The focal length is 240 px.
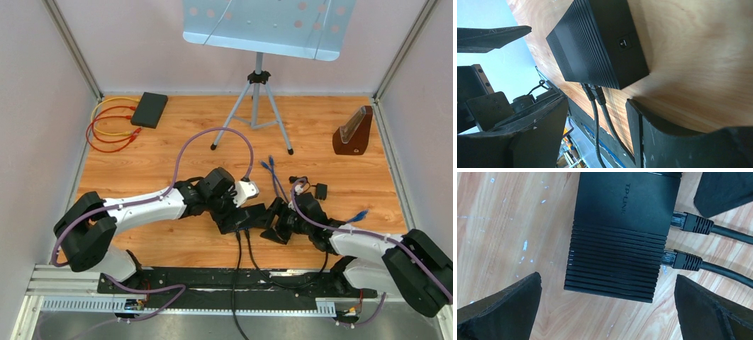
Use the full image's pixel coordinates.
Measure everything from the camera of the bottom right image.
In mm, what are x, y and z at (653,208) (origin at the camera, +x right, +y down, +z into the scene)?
(32, -31, 155)

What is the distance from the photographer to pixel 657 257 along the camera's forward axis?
0.163 meters

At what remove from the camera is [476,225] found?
7.25 inches

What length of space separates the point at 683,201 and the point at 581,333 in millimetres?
140

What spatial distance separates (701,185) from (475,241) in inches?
6.63

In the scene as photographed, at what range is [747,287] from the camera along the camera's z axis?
19.8 centimetres

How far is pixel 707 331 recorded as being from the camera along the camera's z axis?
0.325 feet

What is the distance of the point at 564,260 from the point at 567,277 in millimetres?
29

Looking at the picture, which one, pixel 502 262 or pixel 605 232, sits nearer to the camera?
pixel 605 232

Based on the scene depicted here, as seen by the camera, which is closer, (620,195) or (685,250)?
(620,195)

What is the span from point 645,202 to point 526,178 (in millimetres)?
91

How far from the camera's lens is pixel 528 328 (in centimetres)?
12.8

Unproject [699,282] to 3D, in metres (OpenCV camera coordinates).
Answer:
(0.079, 0.022, 0.197)

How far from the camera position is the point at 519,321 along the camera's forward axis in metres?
0.113

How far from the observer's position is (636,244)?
16.1 cm

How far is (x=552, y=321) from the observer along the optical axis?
0.207m
